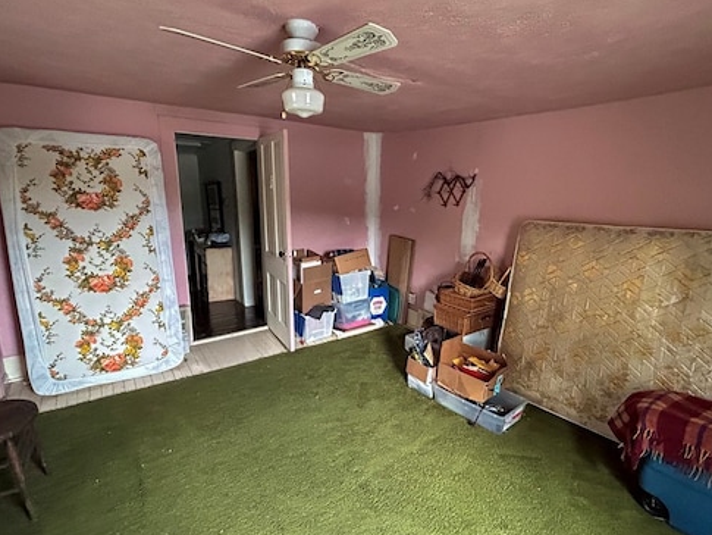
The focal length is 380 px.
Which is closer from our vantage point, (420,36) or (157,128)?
(420,36)

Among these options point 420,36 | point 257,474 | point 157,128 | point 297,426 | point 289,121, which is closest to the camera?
point 420,36

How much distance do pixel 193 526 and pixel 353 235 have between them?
330 centimetres

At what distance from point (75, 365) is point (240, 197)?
250 cm

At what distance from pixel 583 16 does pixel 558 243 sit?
5.49 feet

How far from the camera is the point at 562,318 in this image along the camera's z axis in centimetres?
256

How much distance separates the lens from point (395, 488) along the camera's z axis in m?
1.98

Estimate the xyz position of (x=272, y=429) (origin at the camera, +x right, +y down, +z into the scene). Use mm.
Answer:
(-525, 1046, 2492)

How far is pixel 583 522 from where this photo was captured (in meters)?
1.73

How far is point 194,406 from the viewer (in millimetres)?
2769

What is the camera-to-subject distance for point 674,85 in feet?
6.63

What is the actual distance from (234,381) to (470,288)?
203 centimetres

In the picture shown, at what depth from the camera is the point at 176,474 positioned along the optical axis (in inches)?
84.1

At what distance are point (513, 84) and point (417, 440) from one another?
2.20m

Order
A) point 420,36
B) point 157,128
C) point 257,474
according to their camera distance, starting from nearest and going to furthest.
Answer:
1. point 420,36
2. point 257,474
3. point 157,128

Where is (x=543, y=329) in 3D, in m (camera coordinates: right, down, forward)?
(1.37, 0.46, 2.67)

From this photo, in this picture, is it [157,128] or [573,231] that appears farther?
[157,128]

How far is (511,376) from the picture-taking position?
2839mm

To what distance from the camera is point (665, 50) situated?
1536mm

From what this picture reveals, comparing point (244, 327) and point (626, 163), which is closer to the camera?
point (626, 163)

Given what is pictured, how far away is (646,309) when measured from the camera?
2155 mm

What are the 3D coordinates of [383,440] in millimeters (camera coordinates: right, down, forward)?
(184, 1078, 2360)

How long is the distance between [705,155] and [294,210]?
3.41 meters
